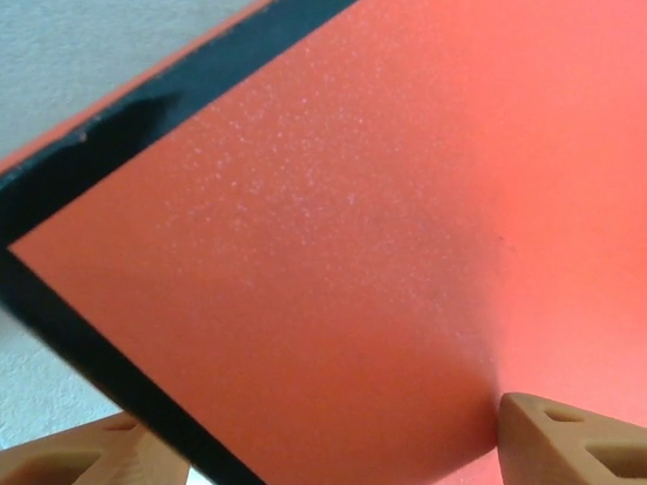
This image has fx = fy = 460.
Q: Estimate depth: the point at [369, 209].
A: Approx. 2.8 inches.
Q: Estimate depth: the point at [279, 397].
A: Approx. 2.7 inches.
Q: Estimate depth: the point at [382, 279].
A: Approx. 2.9 inches.
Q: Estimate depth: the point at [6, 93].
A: Approx. 3.9 inches.
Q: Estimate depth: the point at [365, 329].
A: Approx. 2.9 inches.
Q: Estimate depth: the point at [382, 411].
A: Approx. 3.1 inches.
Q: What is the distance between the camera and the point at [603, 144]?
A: Approx. 3.7 inches.
